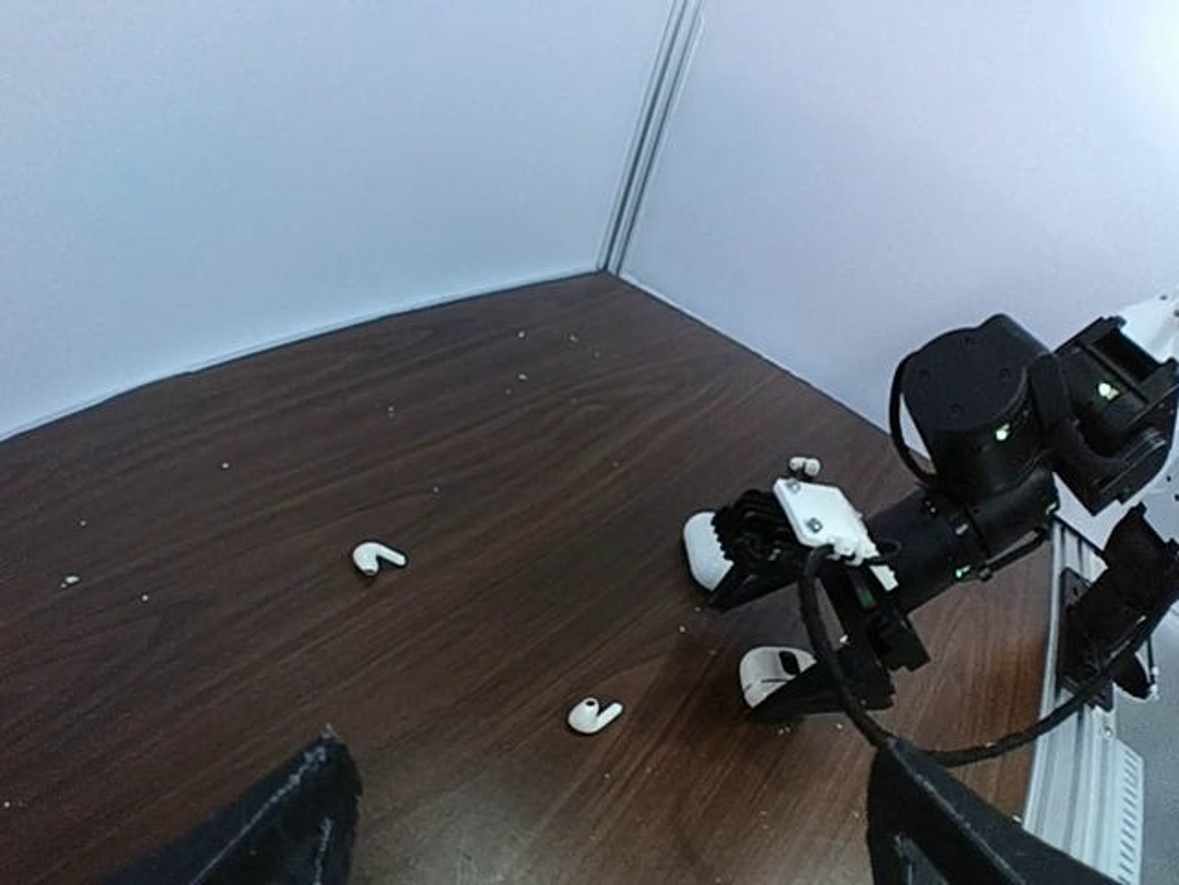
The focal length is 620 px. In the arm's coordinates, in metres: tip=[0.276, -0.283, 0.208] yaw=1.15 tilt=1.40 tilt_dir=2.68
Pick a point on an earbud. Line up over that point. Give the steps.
Earbud: at (586, 719)
Going straight down, the gripper lands: below the image
Error right in the image ≈ 0.031 m
Error up in the image ≈ 0.128 m
Image right, in the arm's axes = (cos(yaw), sin(yaw)) = (cos(1.15), sin(1.15)) = (0.408, 0.913)
Image up, in the arm's axes = (-sin(yaw), cos(yaw)) = (-0.913, 0.408)
Move = error right * image right + error up * image up = 0.031 * (0.408, 0.913) + 0.128 * (-0.913, 0.408) = (-0.104, 0.081) m
Target = tip + move = (0.276, -0.283) + (-0.104, 0.081) = (0.172, -0.202) m
Length of the move = sqrt((-0.104)^2 + 0.081^2) = 0.132 m
Lined up already (within 0.02 m)? 0.132 >= 0.02, so no
